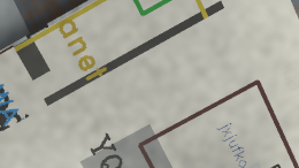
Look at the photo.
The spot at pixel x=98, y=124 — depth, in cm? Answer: Roughly 13.9 cm.
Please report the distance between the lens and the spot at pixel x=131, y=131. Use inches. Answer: Roughly 5.5 in.
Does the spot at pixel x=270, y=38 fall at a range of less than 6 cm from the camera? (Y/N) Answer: N.
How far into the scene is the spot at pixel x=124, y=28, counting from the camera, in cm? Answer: Roughly 13.6 cm.
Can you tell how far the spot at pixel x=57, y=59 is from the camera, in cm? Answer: Roughly 13.4 cm.
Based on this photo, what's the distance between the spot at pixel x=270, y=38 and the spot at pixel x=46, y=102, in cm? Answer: Roughly 6.9 cm.
